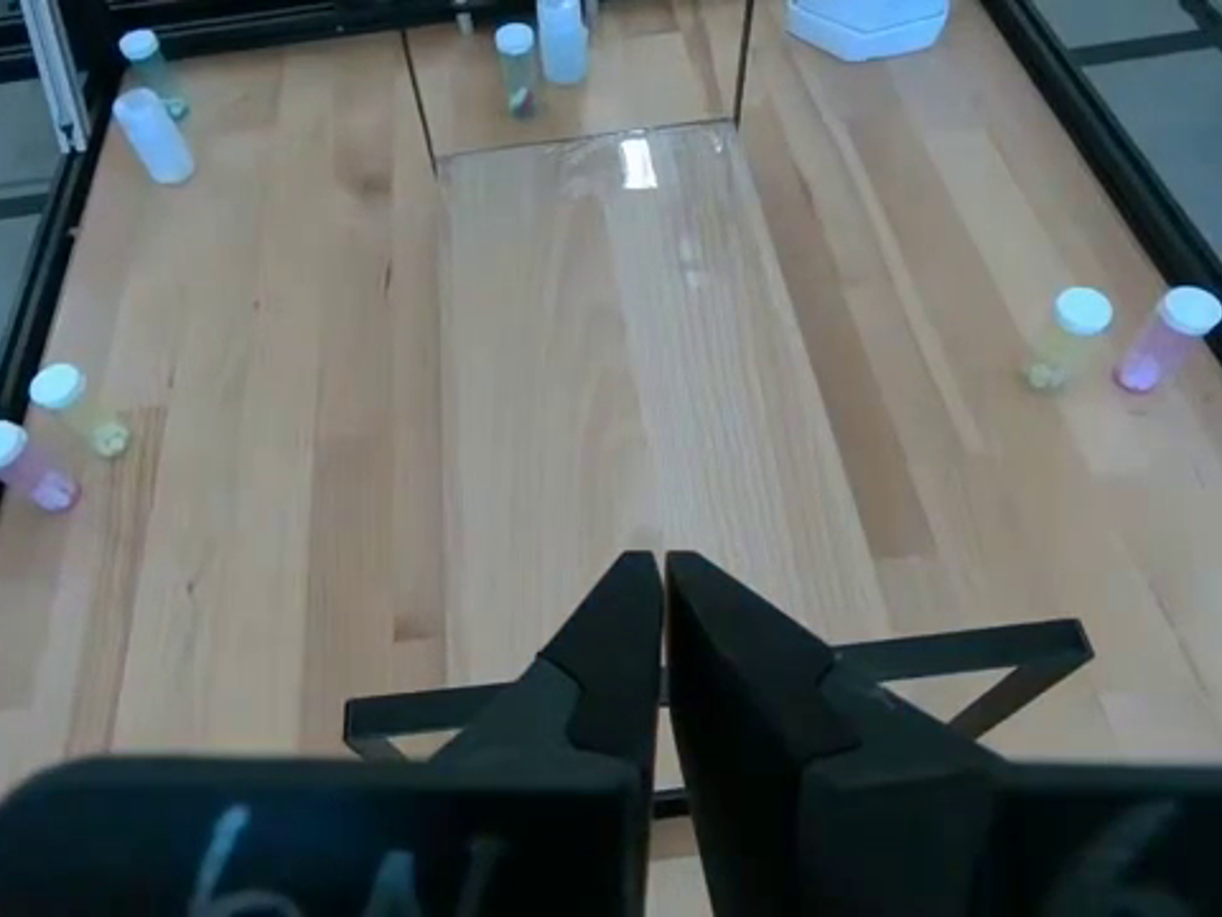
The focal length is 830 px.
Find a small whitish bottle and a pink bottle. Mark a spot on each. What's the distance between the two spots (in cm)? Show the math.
Small whitish bottle: at (59, 396), depth ≈ 44.3 cm
Pink bottle: at (1185, 317), depth ≈ 41.6 cm
Difference in the image plane ≈ 59.2 cm
Depth difference = 44.3 - 41.6 = 2.7 cm
Total distance = √(difference in the image plane² + depth difference²) = √(59.2² + 2.7²) = 59.3 cm
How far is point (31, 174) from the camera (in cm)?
183.5
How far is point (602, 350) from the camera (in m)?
0.452
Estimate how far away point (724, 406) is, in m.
0.426
